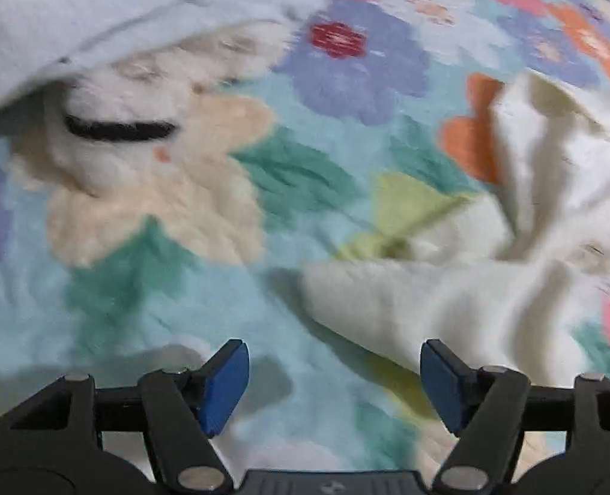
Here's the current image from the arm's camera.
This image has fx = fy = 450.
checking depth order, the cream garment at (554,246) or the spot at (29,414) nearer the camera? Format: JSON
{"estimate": "spot at (29,414)"}
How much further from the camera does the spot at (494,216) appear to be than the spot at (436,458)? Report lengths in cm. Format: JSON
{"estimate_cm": 6.8}
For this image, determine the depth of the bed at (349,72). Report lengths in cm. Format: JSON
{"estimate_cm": 30.0}
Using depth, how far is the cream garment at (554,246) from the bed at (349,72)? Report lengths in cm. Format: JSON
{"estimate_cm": 18.2}
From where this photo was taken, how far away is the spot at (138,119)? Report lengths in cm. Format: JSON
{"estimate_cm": 19.2}
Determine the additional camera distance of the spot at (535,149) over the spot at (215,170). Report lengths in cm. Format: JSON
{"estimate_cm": 7.0}
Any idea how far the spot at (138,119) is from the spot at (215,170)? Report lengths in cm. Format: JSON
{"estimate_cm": 5.2}
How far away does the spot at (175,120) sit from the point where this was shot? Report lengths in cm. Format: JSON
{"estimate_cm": 21.0}
